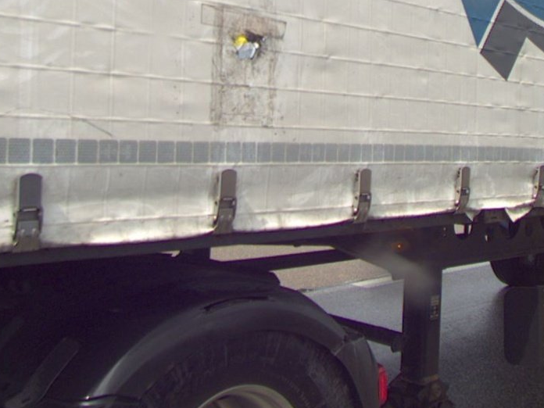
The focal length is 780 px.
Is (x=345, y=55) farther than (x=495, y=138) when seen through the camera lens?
No

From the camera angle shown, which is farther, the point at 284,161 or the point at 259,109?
the point at 284,161

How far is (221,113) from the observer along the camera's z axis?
186 cm

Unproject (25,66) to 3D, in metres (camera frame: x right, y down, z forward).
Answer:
(-0.50, -0.27, 1.54)

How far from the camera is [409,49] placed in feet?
8.37

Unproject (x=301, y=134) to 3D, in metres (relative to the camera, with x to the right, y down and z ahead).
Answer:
(0.08, -0.19, 2.21)

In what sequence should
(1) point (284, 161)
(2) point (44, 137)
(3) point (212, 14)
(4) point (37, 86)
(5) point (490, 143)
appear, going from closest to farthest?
(2) point (44, 137) → (4) point (37, 86) → (3) point (212, 14) → (1) point (284, 161) → (5) point (490, 143)

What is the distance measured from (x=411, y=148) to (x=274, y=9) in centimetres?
74

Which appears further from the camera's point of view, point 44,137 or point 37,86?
point 37,86

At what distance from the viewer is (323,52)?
2.16 meters

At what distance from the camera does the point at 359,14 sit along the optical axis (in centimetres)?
221

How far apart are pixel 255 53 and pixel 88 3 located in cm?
50

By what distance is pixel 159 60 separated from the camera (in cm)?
159

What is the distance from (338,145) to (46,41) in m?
1.27

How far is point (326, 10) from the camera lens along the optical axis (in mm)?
2219

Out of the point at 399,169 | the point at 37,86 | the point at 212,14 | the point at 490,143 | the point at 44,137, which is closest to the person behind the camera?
the point at 44,137

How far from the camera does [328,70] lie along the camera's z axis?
2112mm

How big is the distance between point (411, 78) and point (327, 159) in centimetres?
51

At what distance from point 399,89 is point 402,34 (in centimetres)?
18

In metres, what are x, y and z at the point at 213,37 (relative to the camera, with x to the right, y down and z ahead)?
(-0.14, -0.37, 1.77)

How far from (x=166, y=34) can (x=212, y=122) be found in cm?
27

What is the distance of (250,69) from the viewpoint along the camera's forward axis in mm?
1881

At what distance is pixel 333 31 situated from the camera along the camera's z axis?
6.96 ft
